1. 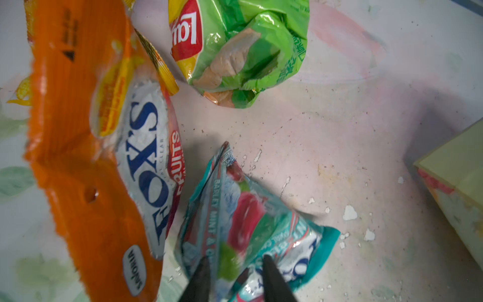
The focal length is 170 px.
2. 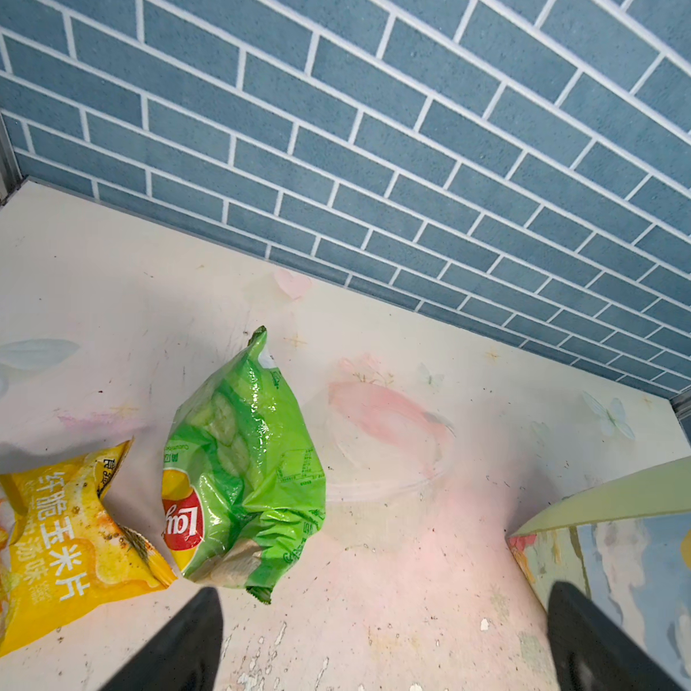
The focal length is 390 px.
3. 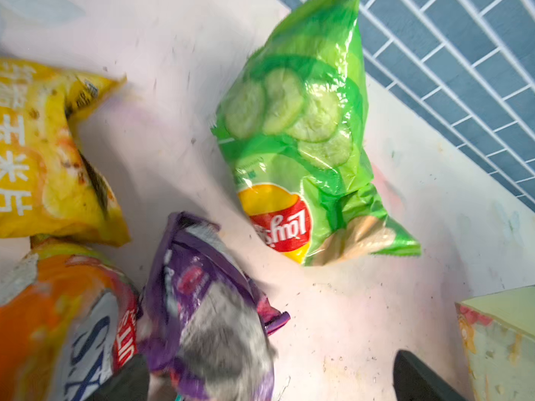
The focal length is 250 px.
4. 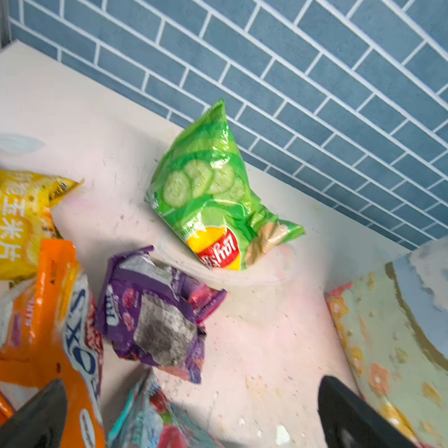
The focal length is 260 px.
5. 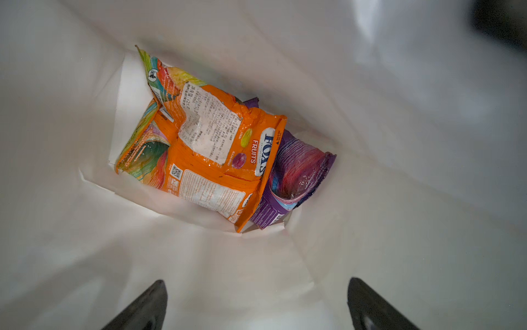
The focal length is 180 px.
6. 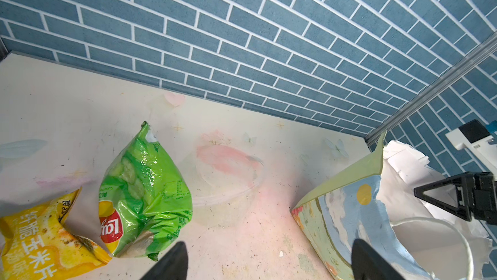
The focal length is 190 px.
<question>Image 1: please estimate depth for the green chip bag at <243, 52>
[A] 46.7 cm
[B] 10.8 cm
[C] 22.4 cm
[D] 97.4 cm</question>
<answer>B</answer>
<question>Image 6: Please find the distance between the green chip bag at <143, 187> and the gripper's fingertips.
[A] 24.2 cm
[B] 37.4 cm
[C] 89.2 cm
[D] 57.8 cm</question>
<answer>A</answer>
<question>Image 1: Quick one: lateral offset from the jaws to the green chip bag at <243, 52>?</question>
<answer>0.4 cm to the right</answer>
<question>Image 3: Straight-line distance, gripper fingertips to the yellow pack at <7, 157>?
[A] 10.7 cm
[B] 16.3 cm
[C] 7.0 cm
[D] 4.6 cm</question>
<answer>B</answer>
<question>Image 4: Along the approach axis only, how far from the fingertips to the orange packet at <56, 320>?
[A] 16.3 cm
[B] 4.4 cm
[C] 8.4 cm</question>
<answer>B</answer>
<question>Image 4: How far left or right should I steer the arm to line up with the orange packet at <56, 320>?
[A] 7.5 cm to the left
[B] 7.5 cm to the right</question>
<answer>A</answer>
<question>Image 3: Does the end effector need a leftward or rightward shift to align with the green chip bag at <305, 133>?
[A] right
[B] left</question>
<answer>A</answer>
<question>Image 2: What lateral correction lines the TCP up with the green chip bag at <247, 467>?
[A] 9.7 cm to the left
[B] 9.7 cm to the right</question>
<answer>A</answer>
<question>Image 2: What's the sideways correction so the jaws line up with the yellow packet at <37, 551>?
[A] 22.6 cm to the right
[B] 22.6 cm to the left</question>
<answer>B</answer>
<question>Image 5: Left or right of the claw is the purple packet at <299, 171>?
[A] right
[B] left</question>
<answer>A</answer>
